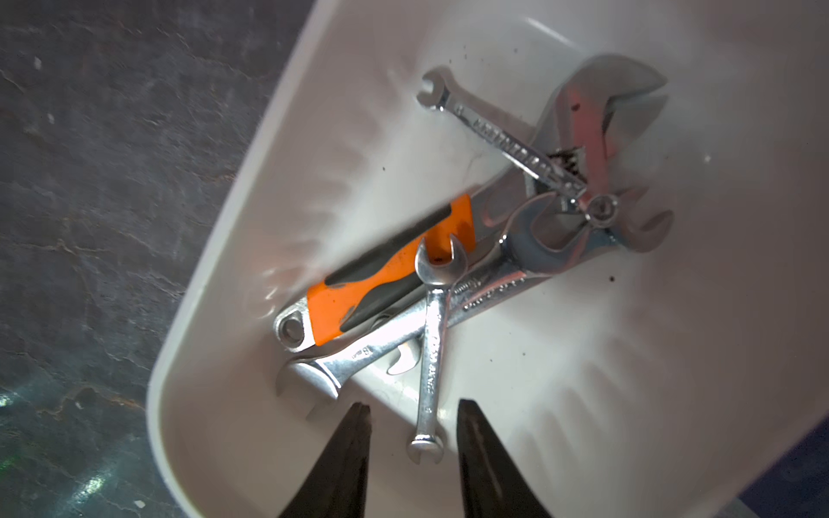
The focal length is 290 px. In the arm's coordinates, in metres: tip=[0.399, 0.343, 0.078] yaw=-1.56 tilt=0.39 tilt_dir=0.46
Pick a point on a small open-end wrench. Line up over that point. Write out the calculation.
Small open-end wrench: pixel (433, 341)
Where the gripper would land: (429, 350)
Gap right in the image ≈ 0.002 m
Gap up in the image ≈ 0.005 m
Image right, in the arm's axes = (cos(yaw), sin(yaw)) = (cos(-1.56), sin(-1.56)) = (0.011, -1.000)
Image up, in the arm's axes = (-sin(yaw), cos(yaw)) = (1.000, 0.011)
Move = gap right · image right + gap up · image up = 0.002 · (0.011, -1.000) + 0.005 · (1.000, 0.011) = (0.005, -0.002) m
Target = tip + move = (0.399, 0.343) + (0.005, -0.002) = (0.404, 0.341) m
Length of the move = √(0.005² + (-0.002)²) = 0.005 m
Lined up already (within 0.02 m)? 0.005 < 0.02, so yes
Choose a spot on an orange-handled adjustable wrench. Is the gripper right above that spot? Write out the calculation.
Orange-handled adjustable wrench: pixel (372, 287)
Where the gripper would land: (429, 350)
Gap right in the image ≈ -0.027 m
Gap up in the image ≈ 0.030 m
Image right, in the arm's axes = (cos(yaw), sin(yaw)) = (cos(-1.56), sin(-1.56)) = (0.011, -1.000)
Image up, in the arm's axes = (-sin(yaw), cos(yaw)) = (1.000, 0.011)
Move = gap right · image right + gap up · image up = -0.027 · (0.011, -1.000) + 0.030 · (1.000, 0.011) = (0.030, 0.027) m
Target = tip + move = (0.399, 0.343) + (0.030, 0.027) = (0.429, 0.370) m
Length of the move = √(0.030² + 0.027²) = 0.040 m
Lined up (within 0.02 m)? 0.040 ≥ 0.02, so no
